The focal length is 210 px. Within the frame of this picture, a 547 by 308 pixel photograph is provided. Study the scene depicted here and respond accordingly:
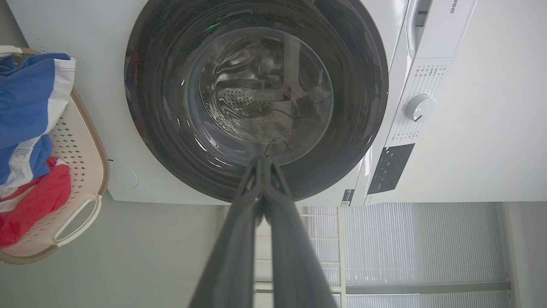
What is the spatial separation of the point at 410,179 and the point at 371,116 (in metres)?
0.291

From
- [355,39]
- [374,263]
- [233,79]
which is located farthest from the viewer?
[374,263]

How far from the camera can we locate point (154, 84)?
384 millimetres

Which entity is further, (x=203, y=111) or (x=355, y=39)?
(x=203, y=111)

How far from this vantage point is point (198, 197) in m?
0.596

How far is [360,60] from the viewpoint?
0.351m

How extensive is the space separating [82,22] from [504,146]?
0.990m

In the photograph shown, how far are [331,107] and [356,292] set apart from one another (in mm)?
2048

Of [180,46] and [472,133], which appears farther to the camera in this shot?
[472,133]

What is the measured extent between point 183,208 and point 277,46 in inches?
39.89

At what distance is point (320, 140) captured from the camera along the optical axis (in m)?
0.464

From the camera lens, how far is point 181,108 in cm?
43.3

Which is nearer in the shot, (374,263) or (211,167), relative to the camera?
(211,167)

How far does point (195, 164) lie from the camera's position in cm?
47.8

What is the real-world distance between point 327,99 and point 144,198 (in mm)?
577

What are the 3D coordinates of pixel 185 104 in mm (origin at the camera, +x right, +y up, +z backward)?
(-181, 93, -441)

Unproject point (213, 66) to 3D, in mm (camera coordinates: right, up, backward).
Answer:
(-119, 167, -428)

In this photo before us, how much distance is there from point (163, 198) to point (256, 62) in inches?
18.18

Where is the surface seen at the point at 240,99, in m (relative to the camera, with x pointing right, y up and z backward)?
(-0.070, 0.112, -0.477)

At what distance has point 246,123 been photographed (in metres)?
0.510

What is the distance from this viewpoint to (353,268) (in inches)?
69.89

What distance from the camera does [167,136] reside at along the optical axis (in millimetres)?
437

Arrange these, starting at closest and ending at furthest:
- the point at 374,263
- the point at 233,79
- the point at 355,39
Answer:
the point at 355,39, the point at 233,79, the point at 374,263
